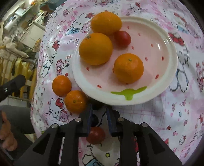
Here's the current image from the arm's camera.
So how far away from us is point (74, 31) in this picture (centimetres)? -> 19.5 centimetres
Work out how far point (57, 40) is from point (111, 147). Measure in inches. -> 12.6 inches
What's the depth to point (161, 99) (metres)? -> 0.083 metres
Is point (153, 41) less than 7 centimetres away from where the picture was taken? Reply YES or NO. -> NO
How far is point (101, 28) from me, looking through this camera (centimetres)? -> 11.8 centimetres
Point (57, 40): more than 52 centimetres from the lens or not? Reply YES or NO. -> NO
